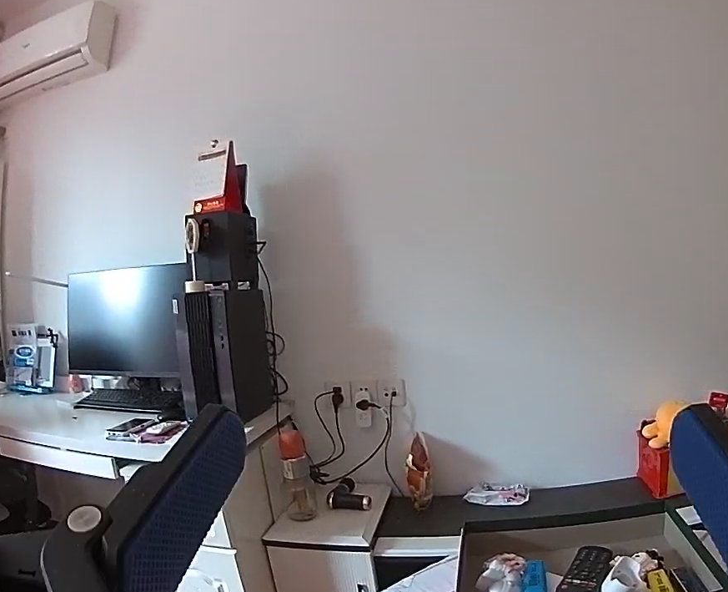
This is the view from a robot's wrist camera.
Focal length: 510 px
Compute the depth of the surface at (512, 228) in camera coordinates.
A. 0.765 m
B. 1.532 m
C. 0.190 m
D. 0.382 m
B.
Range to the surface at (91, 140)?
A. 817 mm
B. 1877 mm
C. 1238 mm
B.
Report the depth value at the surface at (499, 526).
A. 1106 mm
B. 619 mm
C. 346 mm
B.
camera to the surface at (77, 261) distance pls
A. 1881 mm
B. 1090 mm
A.
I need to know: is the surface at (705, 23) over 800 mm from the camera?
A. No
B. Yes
B.
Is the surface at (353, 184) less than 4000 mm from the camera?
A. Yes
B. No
A.
